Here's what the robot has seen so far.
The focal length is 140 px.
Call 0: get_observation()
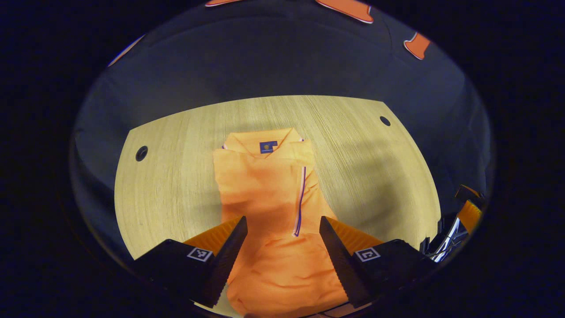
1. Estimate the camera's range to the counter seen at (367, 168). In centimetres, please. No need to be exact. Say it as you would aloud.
thirty-two centimetres
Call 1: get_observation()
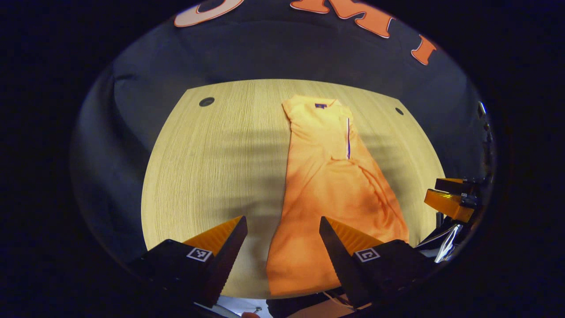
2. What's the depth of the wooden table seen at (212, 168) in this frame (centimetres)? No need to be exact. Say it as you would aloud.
twenty-nine centimetres
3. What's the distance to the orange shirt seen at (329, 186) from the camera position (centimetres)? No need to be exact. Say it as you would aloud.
twenty-nine centimetres
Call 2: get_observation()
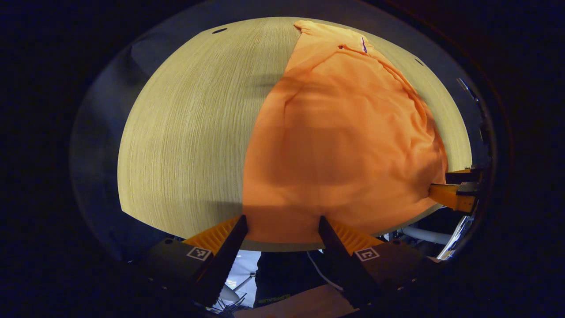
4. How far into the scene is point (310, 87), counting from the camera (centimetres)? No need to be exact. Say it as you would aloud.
sixteen centimetres
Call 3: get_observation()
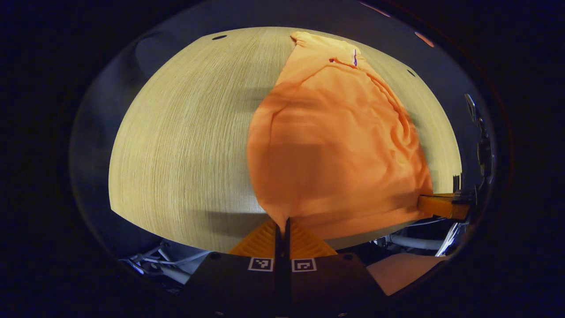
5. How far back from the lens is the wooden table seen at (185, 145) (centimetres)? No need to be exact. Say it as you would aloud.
sixteen centimetres
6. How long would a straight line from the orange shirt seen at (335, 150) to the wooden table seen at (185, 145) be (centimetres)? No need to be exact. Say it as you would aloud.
twenty centimetres
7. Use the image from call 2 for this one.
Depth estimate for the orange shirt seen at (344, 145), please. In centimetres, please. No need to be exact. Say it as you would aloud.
fifteen centimetres
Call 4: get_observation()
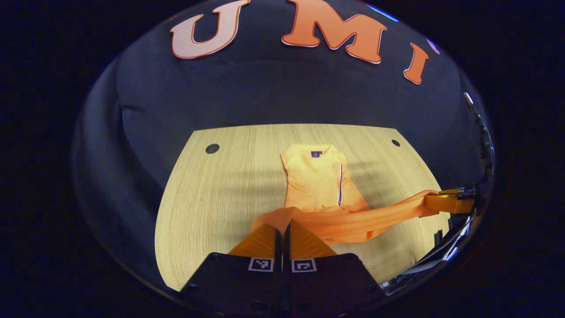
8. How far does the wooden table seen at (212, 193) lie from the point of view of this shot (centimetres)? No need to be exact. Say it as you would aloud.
thirty-seven centimetres
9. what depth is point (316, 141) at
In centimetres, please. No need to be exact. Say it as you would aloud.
fifty-four centimetres
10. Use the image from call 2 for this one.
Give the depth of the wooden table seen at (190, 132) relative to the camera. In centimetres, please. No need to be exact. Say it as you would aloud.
sixteen centimetres
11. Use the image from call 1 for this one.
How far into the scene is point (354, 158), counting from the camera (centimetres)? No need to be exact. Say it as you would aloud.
thirty-two centimetres
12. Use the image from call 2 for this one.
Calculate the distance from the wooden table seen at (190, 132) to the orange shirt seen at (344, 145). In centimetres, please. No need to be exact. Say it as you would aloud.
twenty centimetres
